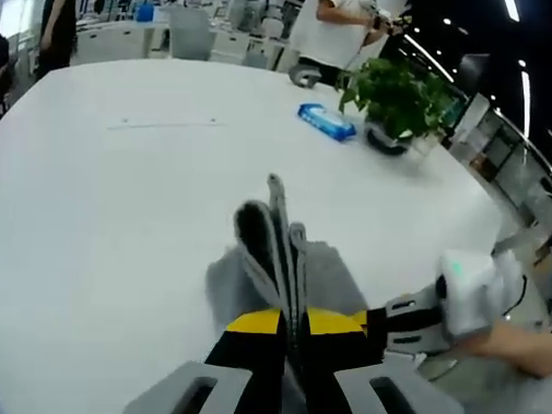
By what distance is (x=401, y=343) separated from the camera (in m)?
0.164

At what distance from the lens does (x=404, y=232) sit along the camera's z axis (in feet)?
1.391

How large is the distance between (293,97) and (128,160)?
63.8cm

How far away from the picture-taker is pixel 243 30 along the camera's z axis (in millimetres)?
2422

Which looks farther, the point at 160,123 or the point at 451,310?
the point at 160,123

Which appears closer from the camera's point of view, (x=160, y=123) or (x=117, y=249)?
(x=117, y=249)

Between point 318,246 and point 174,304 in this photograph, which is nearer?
point 174,304

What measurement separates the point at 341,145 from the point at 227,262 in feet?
1.568

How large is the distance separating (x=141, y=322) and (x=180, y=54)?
1.531 m

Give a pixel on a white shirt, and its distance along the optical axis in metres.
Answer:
(336, 36), 1.120 metres

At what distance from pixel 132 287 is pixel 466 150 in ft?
19.911

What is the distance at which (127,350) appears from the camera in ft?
0.500

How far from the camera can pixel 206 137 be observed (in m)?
0.423

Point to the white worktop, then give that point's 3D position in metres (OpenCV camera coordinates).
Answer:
[94,209], at (-0.241, 0.001, 0.238)

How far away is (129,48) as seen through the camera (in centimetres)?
156.0

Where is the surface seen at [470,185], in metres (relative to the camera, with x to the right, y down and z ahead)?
(1.182, -0.142, 1.042)

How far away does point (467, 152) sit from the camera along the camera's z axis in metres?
3.946

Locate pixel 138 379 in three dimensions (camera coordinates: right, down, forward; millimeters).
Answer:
(-128, 154, 137)

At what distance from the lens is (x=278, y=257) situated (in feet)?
0.359
